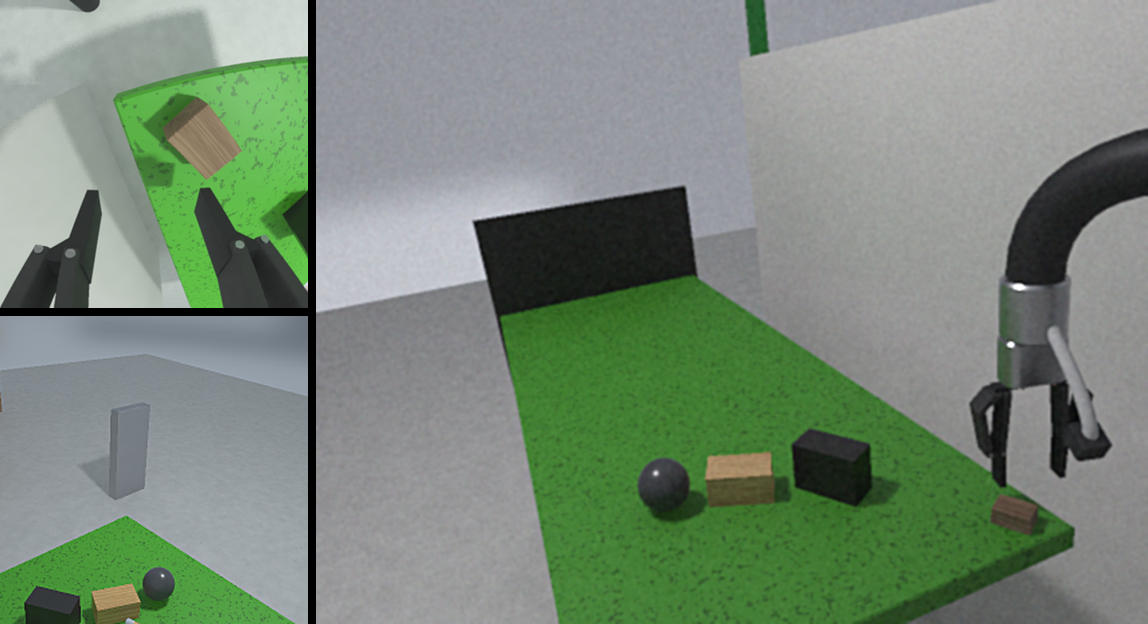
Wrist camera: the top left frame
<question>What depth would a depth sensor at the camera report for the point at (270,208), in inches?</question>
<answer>6.9 in</answer>
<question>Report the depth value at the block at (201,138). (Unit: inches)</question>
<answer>4.2 in</answer>
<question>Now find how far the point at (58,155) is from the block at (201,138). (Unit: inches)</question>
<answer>15.2 in</answer>
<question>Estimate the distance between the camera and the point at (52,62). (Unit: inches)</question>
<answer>25.4 in</answer>
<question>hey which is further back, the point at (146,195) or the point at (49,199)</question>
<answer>The point at (146,195)</answer>
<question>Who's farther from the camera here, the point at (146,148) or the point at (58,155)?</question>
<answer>The point at (58,155)</answer>
